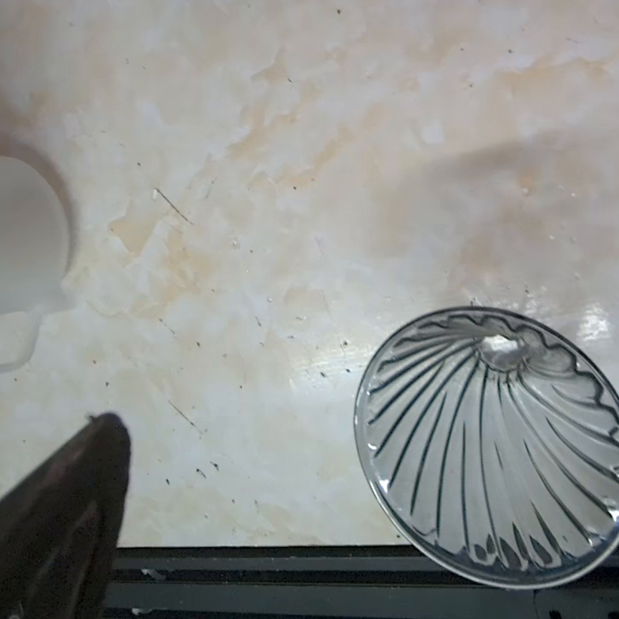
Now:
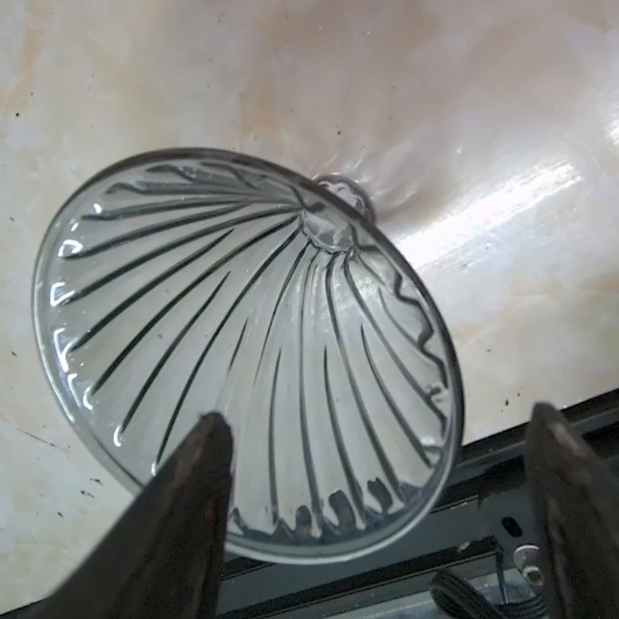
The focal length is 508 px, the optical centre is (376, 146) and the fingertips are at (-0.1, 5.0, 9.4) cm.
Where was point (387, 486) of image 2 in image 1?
[547, 547]
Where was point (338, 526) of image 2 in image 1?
[507, 565]
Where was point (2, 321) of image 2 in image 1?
[202, 317]
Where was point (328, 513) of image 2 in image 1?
[500, 554]
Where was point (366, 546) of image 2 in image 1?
[530, 583]
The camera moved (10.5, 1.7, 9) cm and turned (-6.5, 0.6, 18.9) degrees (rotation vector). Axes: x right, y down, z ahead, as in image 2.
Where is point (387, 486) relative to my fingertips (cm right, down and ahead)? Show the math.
Same point in image 1: (547, 547)
Lens distortion: small
Corrected for the turn = (547, 547) rotated by (6.5, -0.6, -18.9) degrees = (632, 392)
Disparity in x = 632 − 387 = 245 px
Pixels from centre = 632 − 376 = 256 px
Depth = (focal length × move right − pixels from centre × move ahead) ÷ disparity = (508 × 10.5 − 256 × 9) ÷ 245 = (5334 − 2304) ÷ 245 = 3030 ÷ 245 = 12.4 cm
Right of the camera ≈ 0.3 cm
Down from the camera ≈ 7.8 cm
Offset = (right, down, depth) − fingertips = (0.3, 7.8, 12.4) − (-0.1, 5.0, 9.4) = (0.4, 2.8, 3.0) cm
Between the fingers? no
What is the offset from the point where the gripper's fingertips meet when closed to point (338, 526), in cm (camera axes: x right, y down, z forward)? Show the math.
Same point in image 1: (507, 565)
Lens distortion: small
Corrected for the turn = (507, 565) rotated by (6.5, -0.6, -18.9) degrees = (601, 419)
Disparity in x = 601 − 338 = 263 px
Pixels from centre = 601 − 376 = 225 px
Depth = (focal length × move right − pixels from centre × move ahead) ÷ disparity = (508 × 10.5 − 225 × 9) ÷ 263 = (5334 − 2025) ÷ 263 = 3309 ÷ 263 = 12.6 cm
Right of the camera ≈ -0.9 cm
Down from the camera ≈ 8.9 cm
Offset = (right, down, depth) − fingertips = (-0.9, 8.9, 12.6) − (-0.1, 5.0, 9.4) = (-0.8, 3.9, 3.2) cm
Between the fingers? no
